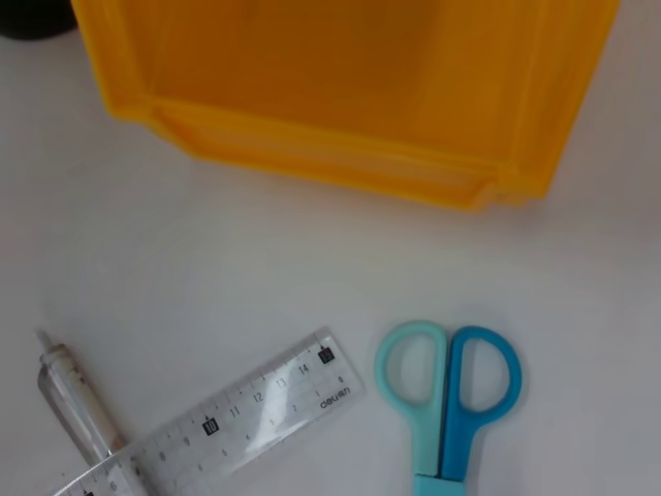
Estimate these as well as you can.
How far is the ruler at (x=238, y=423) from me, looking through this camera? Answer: It's 24.0 cm away.
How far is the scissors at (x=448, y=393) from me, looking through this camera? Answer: It's 23.2 cm away.
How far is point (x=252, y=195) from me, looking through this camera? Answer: It's 25.9 cm away.
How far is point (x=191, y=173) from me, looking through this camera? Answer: It's 26.3 cm away.
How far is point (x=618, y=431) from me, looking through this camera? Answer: It's 22.6 cm away.
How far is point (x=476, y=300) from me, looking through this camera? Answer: It's 24.1 cm away.
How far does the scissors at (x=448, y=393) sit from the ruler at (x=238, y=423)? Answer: They're about 8.1 cm apart.
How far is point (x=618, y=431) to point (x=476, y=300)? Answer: Approximately 6.7 cm.
